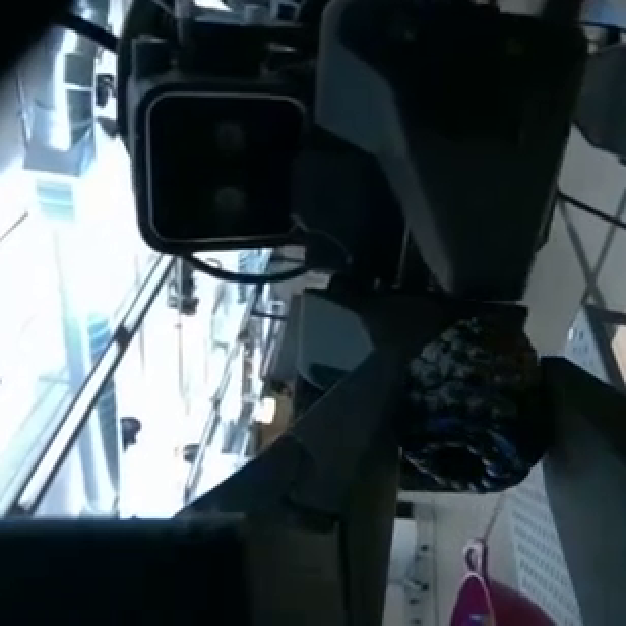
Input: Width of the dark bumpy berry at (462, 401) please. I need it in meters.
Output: 0.019 m.
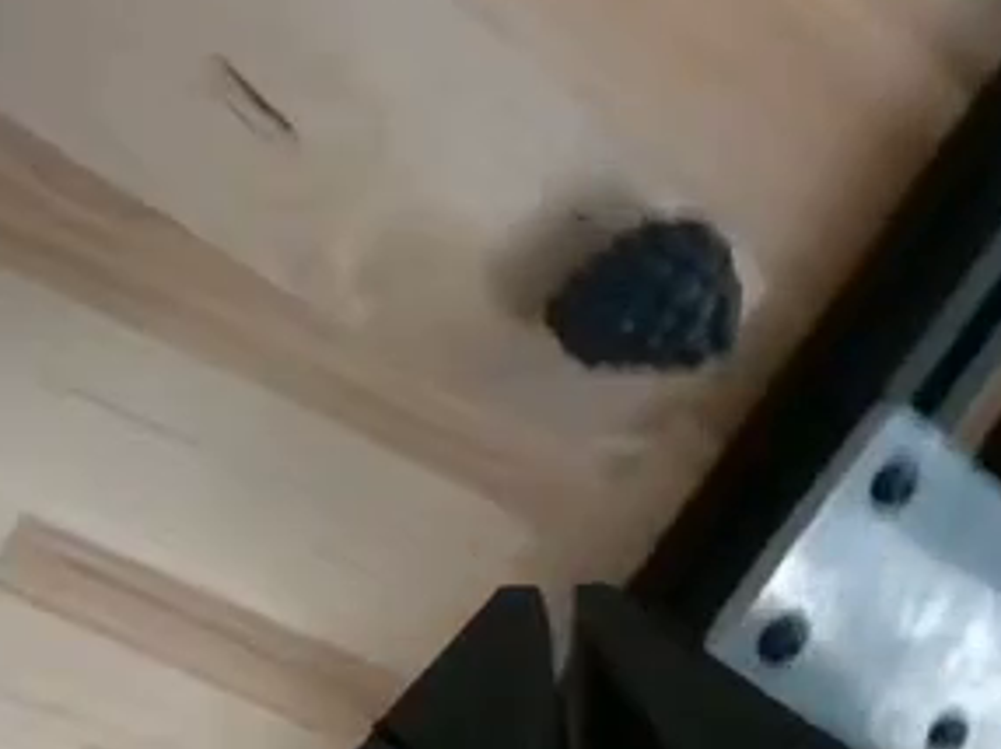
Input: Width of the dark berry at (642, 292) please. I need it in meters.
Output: 0.028 m.
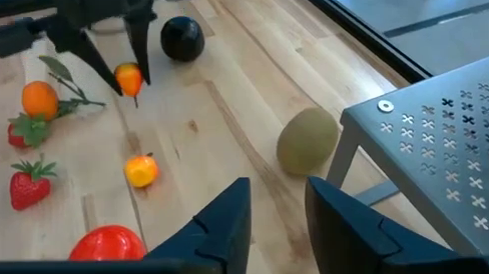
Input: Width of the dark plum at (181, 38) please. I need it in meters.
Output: 0.056 m.
